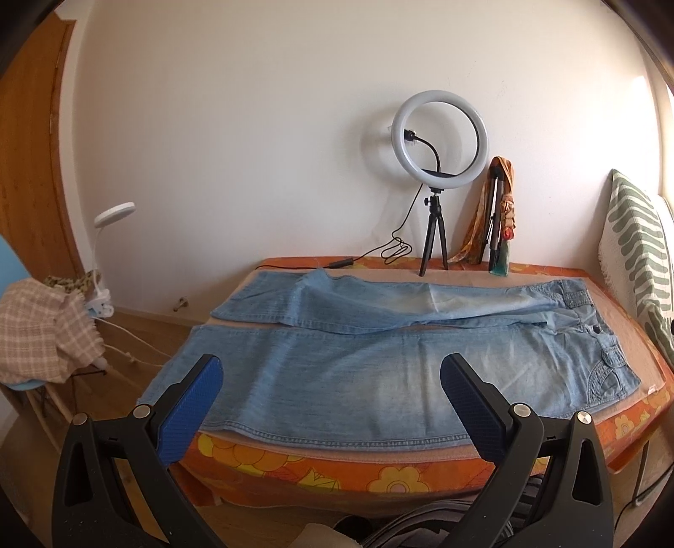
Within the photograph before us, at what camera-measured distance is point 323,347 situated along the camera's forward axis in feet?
1.338

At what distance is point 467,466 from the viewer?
0.209m

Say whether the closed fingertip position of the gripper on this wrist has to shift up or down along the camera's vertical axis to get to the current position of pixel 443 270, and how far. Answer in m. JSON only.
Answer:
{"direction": "up", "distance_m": 0.062}

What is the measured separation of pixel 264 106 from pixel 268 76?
0.312 ft

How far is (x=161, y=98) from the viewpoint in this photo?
0.593 m

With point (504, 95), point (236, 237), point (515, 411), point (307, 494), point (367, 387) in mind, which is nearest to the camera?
point (515, 411)

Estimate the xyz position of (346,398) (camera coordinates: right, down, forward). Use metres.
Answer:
(0.019, 0.151, 0.314)

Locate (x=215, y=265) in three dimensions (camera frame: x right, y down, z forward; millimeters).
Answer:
(-420, -55, 871)

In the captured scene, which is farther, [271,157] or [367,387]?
[271,157]

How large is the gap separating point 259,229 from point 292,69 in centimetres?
49.8

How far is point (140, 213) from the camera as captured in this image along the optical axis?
2.705ft

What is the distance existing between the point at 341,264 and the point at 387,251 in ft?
0.494

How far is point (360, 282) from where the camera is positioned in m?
0.588

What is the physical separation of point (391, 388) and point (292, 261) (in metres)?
0.526

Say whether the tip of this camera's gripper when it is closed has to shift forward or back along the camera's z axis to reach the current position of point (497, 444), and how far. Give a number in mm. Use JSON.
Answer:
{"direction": "back", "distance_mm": 74}

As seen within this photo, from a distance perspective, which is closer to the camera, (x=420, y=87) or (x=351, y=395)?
(x=351, y=395)

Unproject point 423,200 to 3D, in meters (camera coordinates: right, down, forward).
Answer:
(0.247, -0.220, 0.660)

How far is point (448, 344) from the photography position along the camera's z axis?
0.390 metres

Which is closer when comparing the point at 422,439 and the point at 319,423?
the point at 422,439

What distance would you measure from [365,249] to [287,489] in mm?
640

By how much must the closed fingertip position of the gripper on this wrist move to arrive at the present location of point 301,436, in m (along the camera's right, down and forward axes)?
(-0.037, 0.149, 0.138)

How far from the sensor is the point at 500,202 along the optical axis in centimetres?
54.6

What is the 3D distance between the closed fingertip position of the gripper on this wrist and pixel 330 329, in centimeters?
31.7

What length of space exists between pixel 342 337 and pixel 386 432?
189 millimetres

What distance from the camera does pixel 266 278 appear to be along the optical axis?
66.4cm

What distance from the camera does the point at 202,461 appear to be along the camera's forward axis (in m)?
0.246

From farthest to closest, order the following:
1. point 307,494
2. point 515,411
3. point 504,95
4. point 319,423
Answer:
point 504,95, point 319,423, point 307,494, point 515,411
